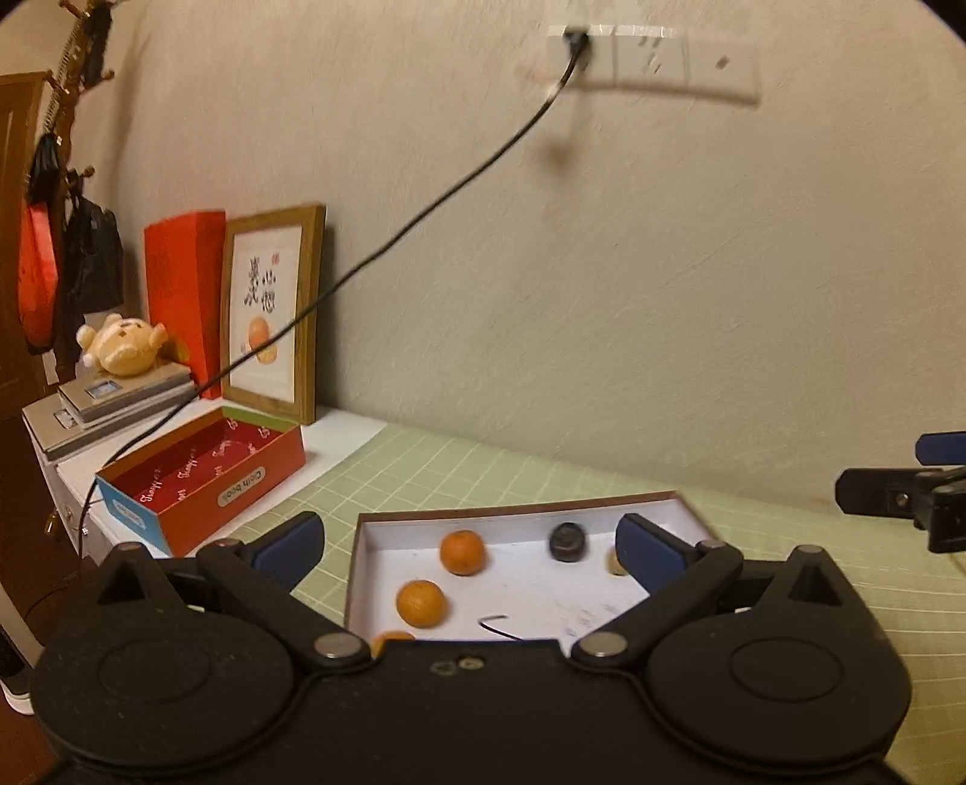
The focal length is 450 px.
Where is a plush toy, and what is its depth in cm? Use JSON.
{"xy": [124, 348], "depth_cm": 66.8}
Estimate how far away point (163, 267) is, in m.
0.723
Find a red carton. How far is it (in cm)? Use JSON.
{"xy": [185, 296], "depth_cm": 72.1}
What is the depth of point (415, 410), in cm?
69.2
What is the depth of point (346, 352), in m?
0.714
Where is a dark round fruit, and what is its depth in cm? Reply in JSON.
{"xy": [566, 541], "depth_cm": 40.2}
